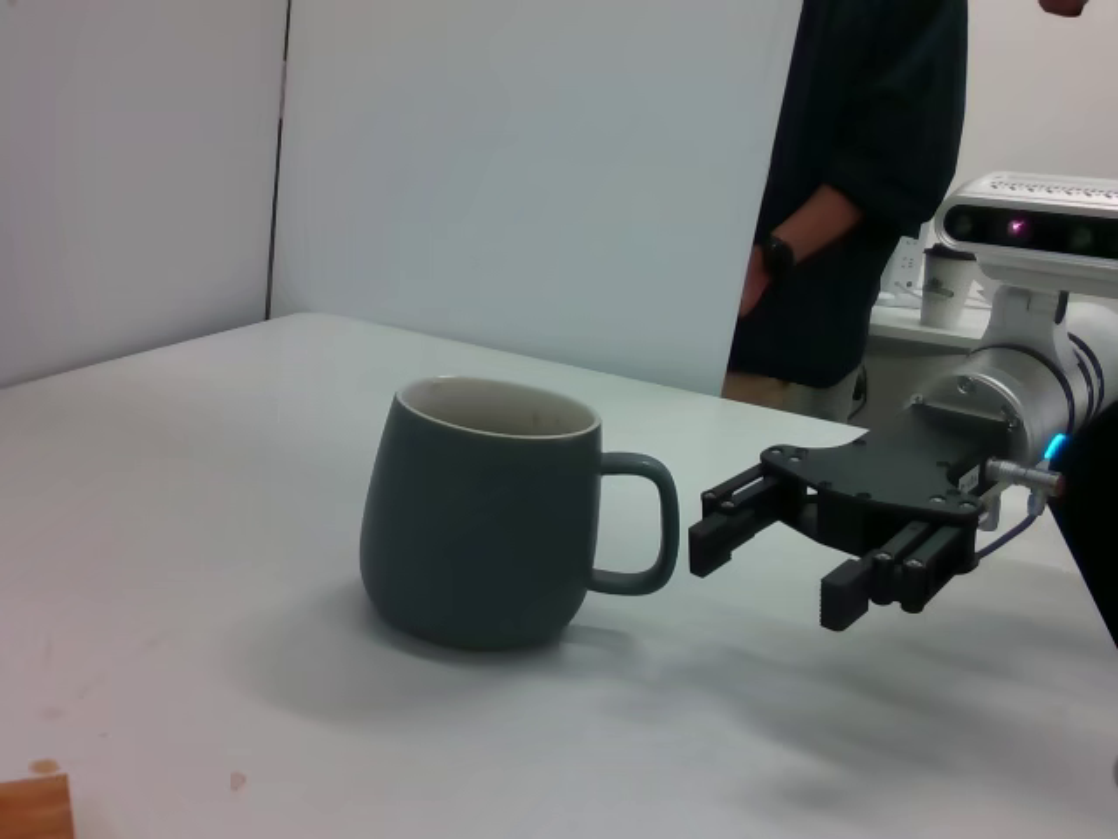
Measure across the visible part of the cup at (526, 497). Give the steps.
Actual size ≈ 10.8 cm
Endpoints: (500, 651), (544, 391)
Size in the image = √((544 − 500)² + (651 − 391)²) = 264 px
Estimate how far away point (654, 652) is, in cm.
42.5
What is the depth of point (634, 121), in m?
0.815
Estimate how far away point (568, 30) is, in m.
0.805
